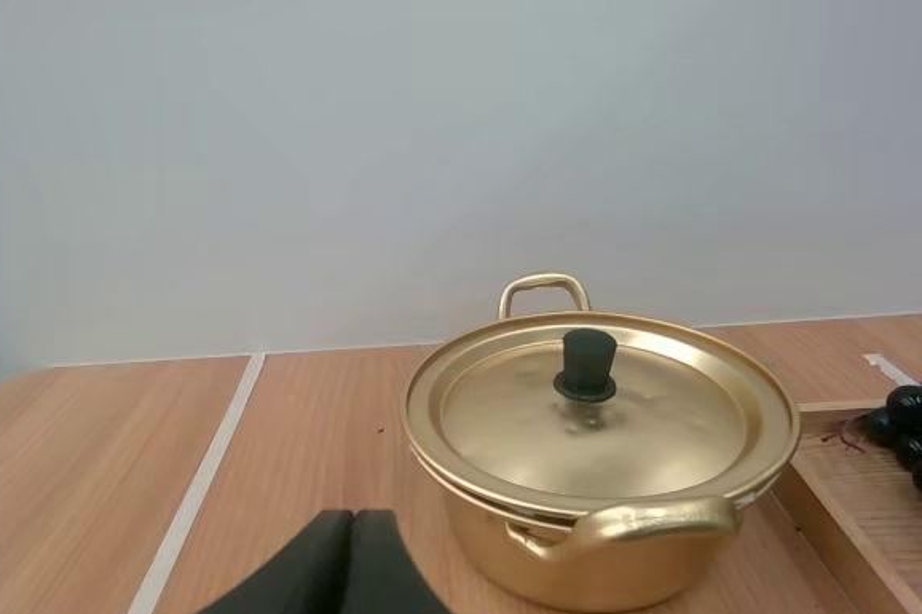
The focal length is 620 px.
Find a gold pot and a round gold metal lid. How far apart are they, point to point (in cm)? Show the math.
Gold pot: at (597, 445), depth ~ 25.0 cm
Round gold metal lid: at (696, 421), depth ~ 26.1 cm
Difference in the image plane ~ 4.6 cm
Depth difference = 26.1 - 25.0 = 1.1 cm
Total distance = sqrt(difference in the image plane**2 + depth difference**2) = sqrt(4.6**2 + 1.1**2) = 4.7 cm
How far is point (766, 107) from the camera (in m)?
0.406
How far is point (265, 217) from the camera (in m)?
0.448
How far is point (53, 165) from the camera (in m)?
0.428
